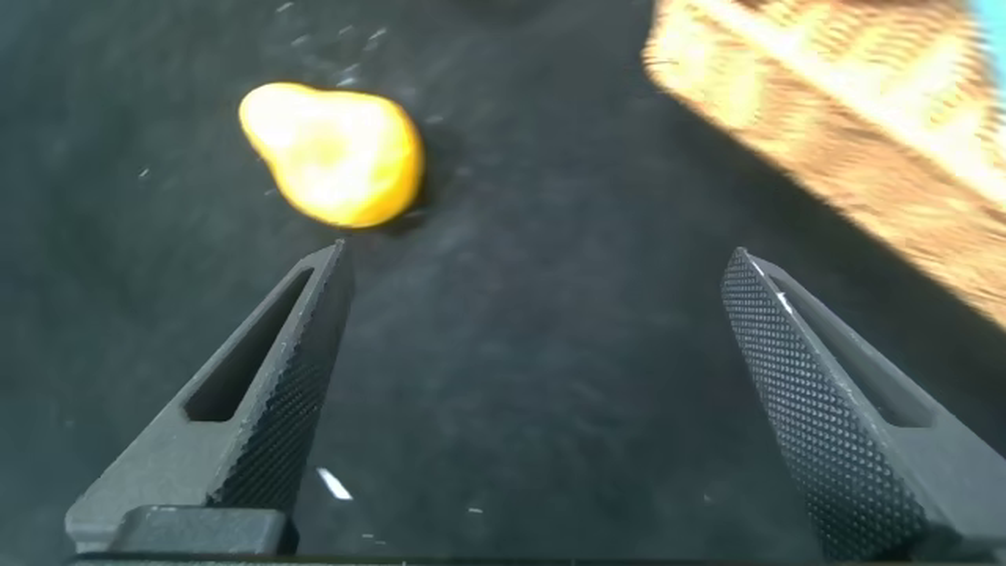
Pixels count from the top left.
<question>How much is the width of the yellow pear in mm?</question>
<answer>80 mm</answer>
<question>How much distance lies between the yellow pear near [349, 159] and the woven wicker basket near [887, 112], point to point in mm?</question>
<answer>220 mm</answer>
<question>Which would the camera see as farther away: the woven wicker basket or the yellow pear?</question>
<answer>The yellow pear</answer>
